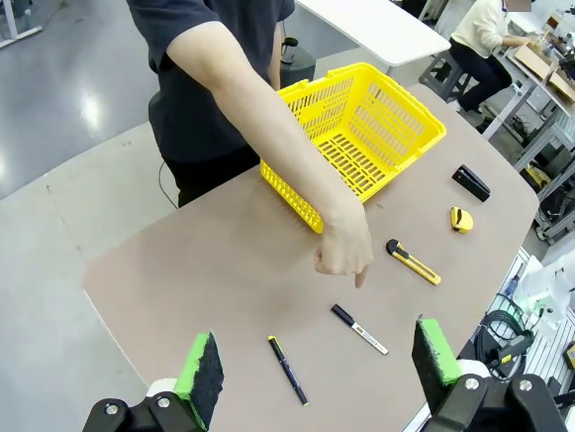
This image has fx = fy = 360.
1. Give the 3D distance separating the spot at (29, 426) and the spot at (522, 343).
Approx. 178.4 centimeters.
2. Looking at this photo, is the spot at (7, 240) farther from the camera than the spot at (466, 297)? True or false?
True.
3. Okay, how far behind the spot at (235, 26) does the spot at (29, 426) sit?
Approx. 37.5 centimeters.
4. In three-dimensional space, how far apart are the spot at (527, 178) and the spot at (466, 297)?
Approx. 197.6 centimeters.
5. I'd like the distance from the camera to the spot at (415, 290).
Approx. 70.8 centimeters.
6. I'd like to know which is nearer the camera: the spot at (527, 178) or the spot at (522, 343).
The spot at (522, 343).
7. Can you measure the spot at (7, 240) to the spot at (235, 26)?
Approx. 152.2 centimeters.
